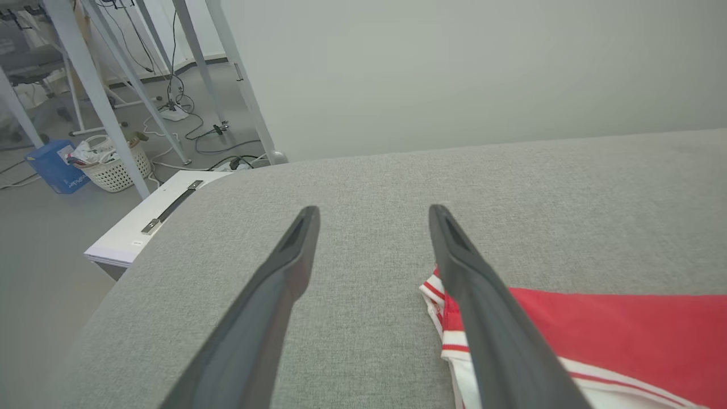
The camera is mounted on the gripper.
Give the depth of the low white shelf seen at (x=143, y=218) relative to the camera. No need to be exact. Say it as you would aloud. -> twenty-seven inches
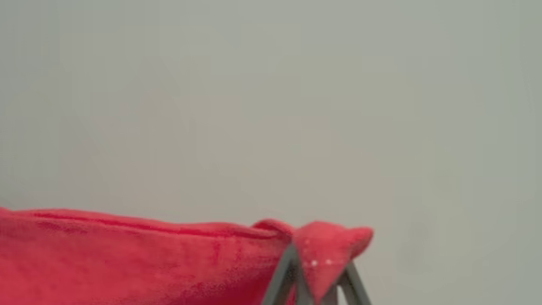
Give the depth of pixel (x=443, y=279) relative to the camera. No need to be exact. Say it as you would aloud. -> thirteen inches
